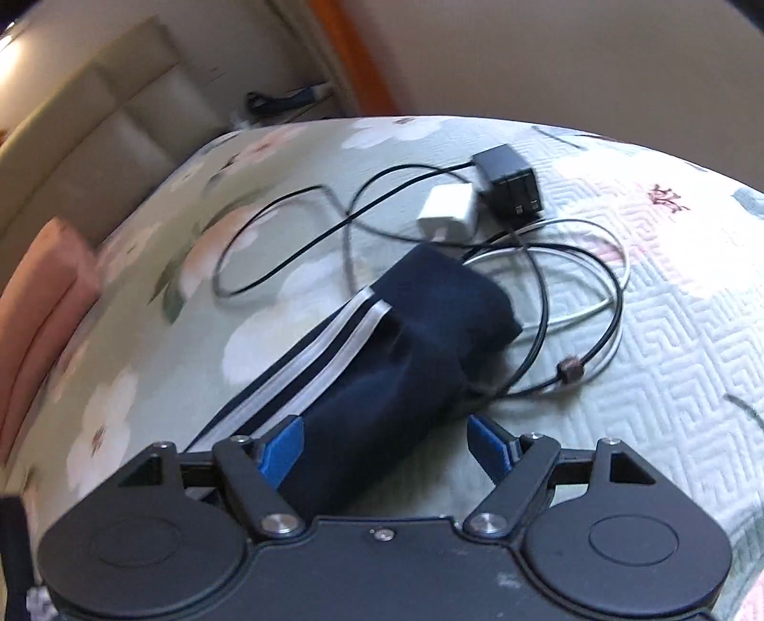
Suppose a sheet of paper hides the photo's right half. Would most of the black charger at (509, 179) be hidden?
yes
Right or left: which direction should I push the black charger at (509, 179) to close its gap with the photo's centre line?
left
